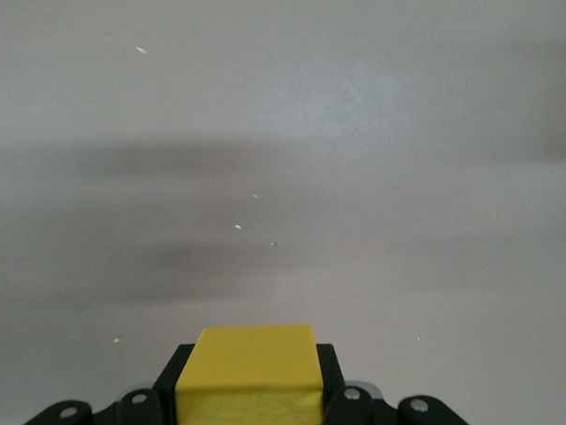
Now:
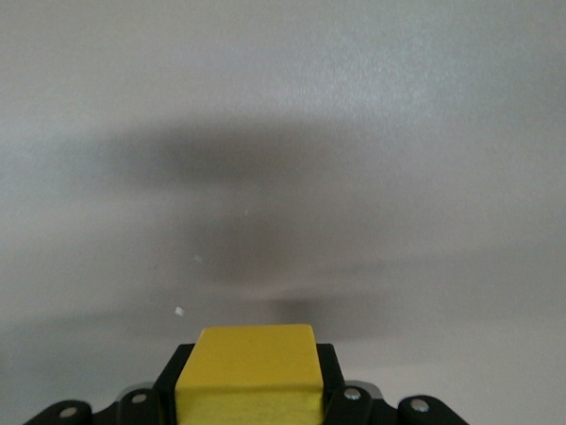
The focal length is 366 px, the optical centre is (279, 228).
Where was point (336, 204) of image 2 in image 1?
[338, 174]
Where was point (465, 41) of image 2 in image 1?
[413, 98]
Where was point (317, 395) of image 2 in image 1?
moved
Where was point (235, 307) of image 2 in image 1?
[273, 227]
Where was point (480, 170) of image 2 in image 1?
[415, 165]
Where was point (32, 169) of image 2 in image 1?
[168, 131]
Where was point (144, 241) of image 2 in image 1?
[227, 182]
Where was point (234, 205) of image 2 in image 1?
[283, 167]
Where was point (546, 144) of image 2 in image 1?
[448, 156]
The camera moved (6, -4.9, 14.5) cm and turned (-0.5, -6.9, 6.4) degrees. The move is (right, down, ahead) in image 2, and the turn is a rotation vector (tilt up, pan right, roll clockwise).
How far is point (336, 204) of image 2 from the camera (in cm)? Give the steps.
Same point in image 1: (338, 174)
Lens distortion: small
With the camera's turn undone = (338, 174) rotated by (0.5, 6.9, -6.4) degrees = (378, 160)
Shift in y = 160 - 204 = -44 px
Pixels from centre = 160 - 228 = -68 px
Depth = (focal length · move down - pixels from centre · move ahead) / shift = (366 · (-4.9) - (-68) · 14.5) / (-44) = (-1793.4 - (-986)) / (-44) = -807.4 / (-44) = 18.3 cm
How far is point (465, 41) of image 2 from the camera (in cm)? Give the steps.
Same point in image 1: (413, 98)
Lens distortion: small
With the camera's turn undone = (413, 98) rotated by (0.5, 6.9, -6.4) degrees = (449, 70)
Shift in y = 70 - 41 = 29 px
Pixels from centre = 70 - 228 = -158 px
Depth = (focal length · move down - pixels from centre · move ahead) / shift = (366 · (-4.9) - (-158) · 14.5) / 29 = (-1793.4 - (-2291)) / 29 = 497.6 / 29 = 17.2 cm
